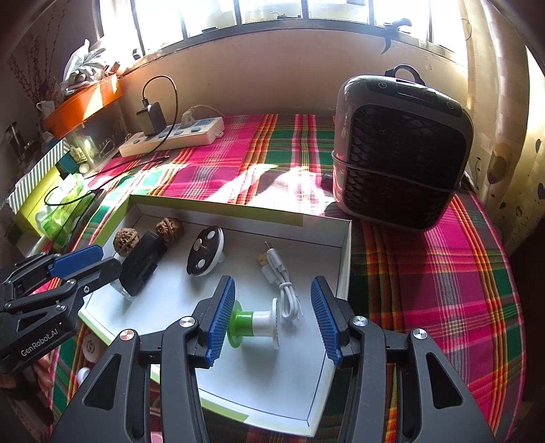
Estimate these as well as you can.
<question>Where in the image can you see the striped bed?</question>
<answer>No striped bed in view, so I can't say.</answer>
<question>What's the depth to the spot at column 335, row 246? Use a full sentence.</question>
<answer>The z-distance from the camera to the spot at column 335, row 246 is 17.3 cm.</answer>
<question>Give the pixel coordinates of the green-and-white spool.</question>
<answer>column 255, row 324</answer>
